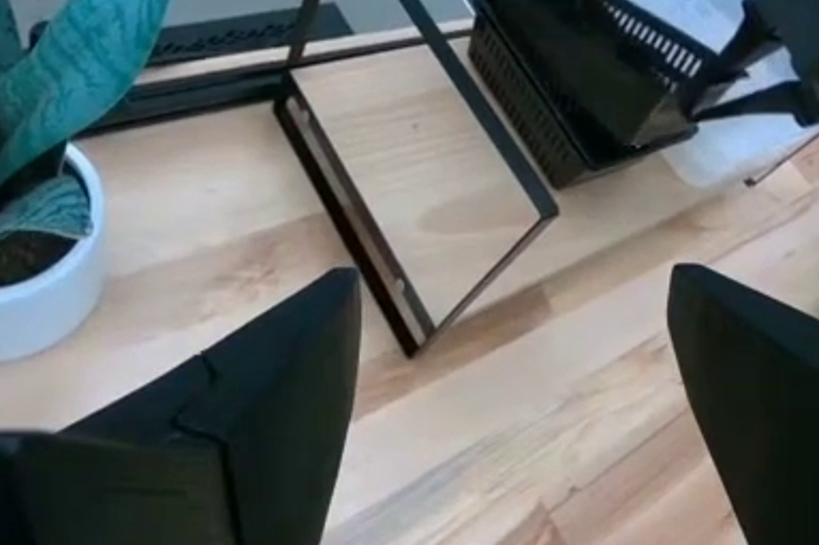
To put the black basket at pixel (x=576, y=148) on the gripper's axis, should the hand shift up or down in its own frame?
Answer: down
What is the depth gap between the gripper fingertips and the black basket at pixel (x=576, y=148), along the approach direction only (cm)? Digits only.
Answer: 33.9
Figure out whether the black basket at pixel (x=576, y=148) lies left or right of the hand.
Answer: right
